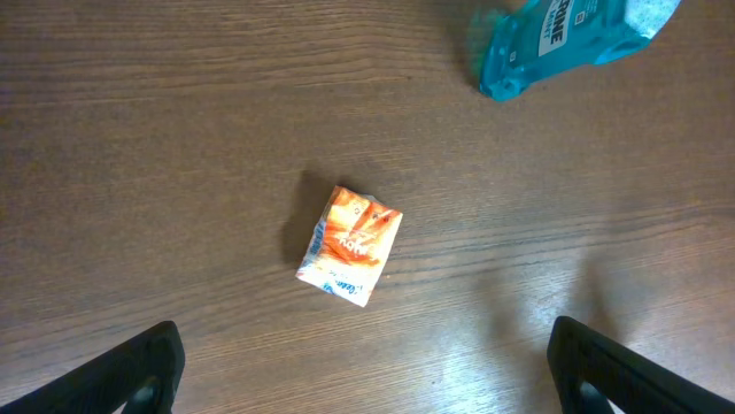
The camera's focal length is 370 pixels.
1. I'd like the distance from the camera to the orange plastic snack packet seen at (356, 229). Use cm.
Around 25.1 centimetres
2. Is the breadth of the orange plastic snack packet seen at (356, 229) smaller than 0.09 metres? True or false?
True
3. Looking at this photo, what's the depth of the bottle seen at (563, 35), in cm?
Around 22.1 centimetres
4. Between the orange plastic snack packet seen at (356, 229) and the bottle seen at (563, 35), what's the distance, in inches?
Around 6.9 inches
